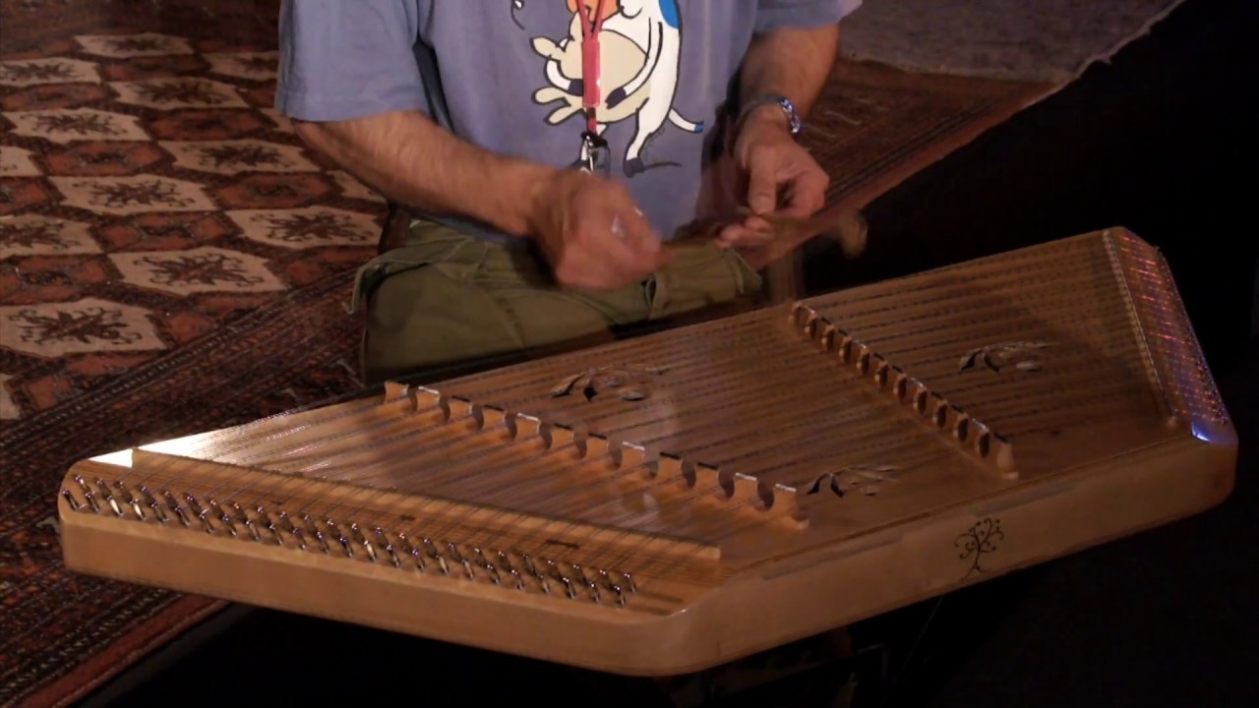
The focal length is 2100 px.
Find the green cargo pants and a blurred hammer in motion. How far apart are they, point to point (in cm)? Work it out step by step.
Green cargo pants: pixel (512, 301), depth ~ 189.7 cm
Blurred hammer in motion: pixel (786, 246), depth ~ 189.7 cm
Offset in the image plane ~ 25.2 cm
Depth offset = 189.7 - 189.7 = 0.0 cm
Total distance = sqrt(offset in the image plane**2 + depth offset**2) = sqrt(25.2**2 + 0.0**2) = 25.2 cm
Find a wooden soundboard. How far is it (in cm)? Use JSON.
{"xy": [702, 467], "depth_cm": 152.3}
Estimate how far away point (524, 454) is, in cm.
156.5
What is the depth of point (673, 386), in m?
1.638
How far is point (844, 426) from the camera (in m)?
1.605
